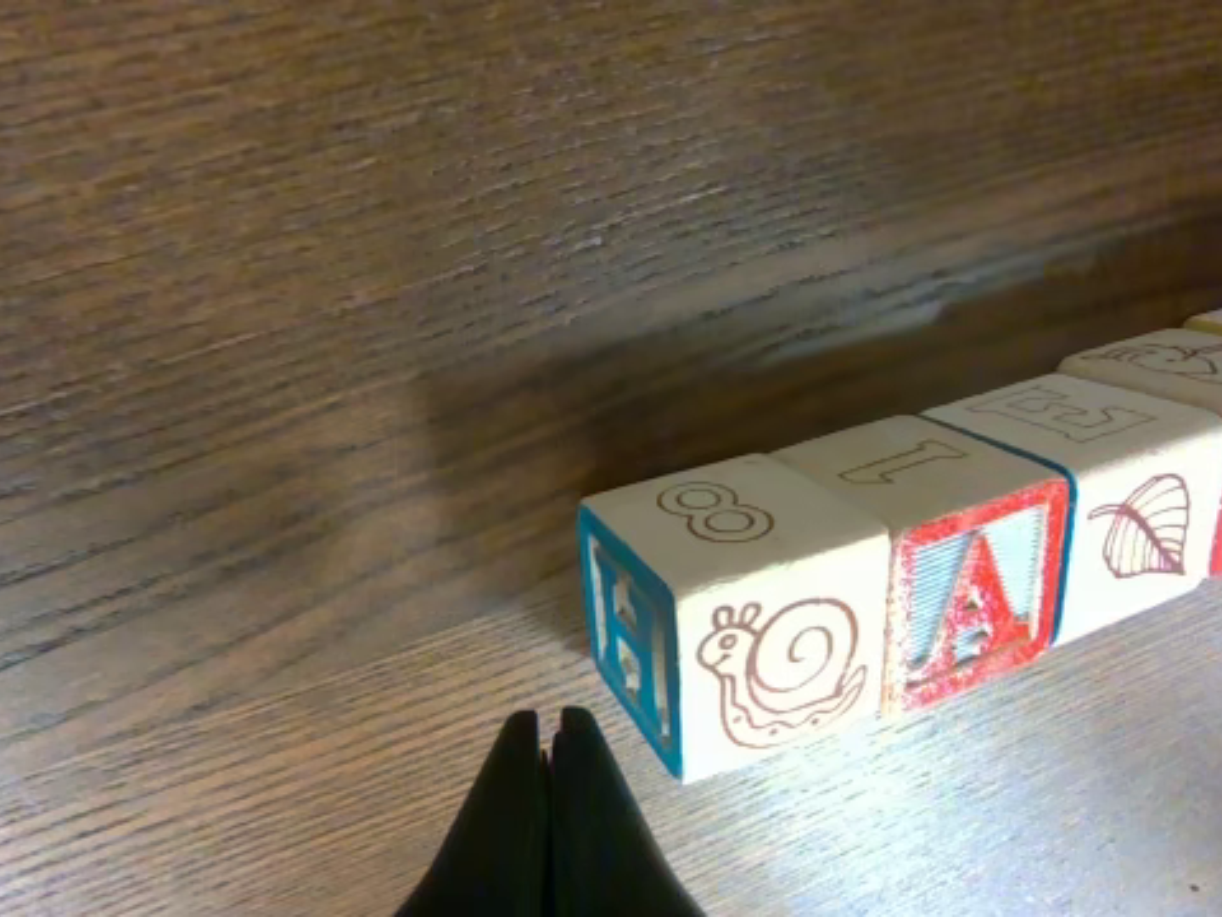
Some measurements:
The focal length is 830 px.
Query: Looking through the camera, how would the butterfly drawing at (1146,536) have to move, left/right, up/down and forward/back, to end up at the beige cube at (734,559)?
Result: Left 6.5cm, down 0.1cm, back 2.1cm.
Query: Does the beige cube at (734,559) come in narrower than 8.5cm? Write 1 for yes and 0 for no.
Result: 1
